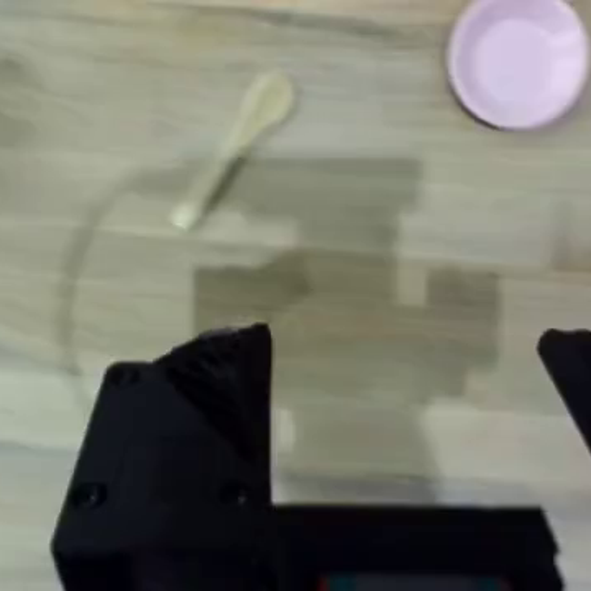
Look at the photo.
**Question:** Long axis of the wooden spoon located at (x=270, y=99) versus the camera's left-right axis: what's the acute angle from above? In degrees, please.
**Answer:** 50 degrees

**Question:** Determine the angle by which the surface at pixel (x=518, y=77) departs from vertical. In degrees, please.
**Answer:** 89 degrees

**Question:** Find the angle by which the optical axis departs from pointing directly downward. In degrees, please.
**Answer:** 6 degrees

